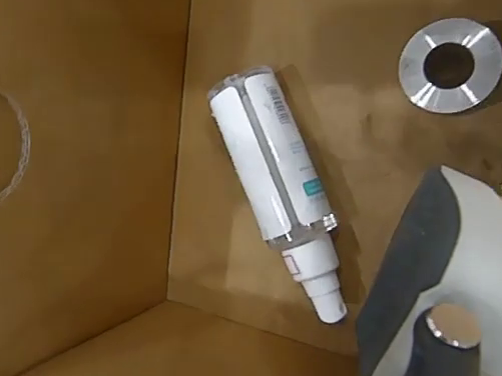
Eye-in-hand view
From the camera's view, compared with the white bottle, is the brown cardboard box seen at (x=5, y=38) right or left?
left
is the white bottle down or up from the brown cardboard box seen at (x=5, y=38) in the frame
down
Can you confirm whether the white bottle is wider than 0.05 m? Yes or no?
No
